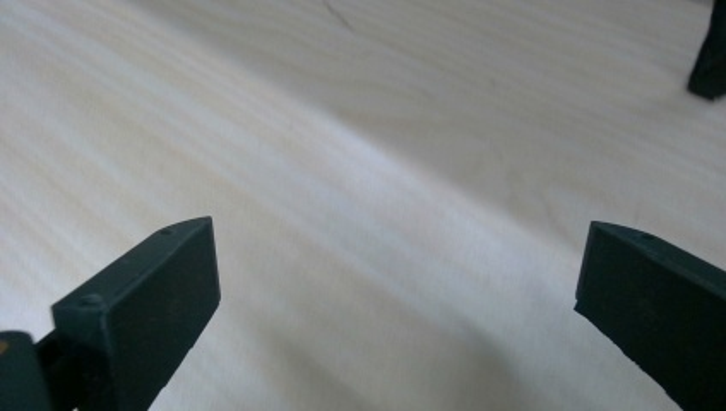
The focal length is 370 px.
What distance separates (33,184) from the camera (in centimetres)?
17.3

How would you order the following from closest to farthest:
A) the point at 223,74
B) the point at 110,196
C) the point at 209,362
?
1. the point at 209,362
2. the point at 110,196
3. the point at 223,74

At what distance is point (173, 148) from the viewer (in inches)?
7.17

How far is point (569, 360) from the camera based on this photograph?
139 mm

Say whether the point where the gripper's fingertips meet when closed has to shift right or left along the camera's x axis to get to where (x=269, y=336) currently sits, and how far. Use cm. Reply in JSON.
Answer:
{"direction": "left", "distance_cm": 4.4}

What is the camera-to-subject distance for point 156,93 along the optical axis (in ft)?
0.655

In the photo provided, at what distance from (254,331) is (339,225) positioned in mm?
55

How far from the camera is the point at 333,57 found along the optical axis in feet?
0.711

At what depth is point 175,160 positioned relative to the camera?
17.9 centimetres

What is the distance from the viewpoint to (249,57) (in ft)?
0.702

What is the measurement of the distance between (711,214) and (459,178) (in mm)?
116

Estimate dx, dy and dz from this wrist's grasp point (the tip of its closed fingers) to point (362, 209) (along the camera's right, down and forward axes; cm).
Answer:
(-0.9, -0.4, 5.6)

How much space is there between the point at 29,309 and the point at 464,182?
0.189m

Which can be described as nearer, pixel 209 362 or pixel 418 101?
pixel 209 362

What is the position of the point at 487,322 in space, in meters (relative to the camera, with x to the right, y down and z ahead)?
(0.049, 0.046, 0.146)

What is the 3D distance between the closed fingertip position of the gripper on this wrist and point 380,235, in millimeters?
51

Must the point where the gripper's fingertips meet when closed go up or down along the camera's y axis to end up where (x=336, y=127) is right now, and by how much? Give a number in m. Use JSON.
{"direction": "up", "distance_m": 0.046}

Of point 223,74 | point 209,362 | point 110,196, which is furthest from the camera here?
point 223,74

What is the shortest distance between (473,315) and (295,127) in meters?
0.123

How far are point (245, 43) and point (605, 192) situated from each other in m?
0.210

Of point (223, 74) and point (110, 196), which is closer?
point (110, 196)

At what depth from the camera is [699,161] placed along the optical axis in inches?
7.32

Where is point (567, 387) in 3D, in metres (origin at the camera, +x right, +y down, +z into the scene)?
(0.075, 0.067, 0.134)

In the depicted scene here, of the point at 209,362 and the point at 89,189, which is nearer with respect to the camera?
the point at 209,362

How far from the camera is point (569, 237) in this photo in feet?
0.539

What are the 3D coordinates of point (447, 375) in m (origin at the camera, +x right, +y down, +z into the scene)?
(0.031, 0.063, 0.136)

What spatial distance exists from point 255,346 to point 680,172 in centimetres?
21.3
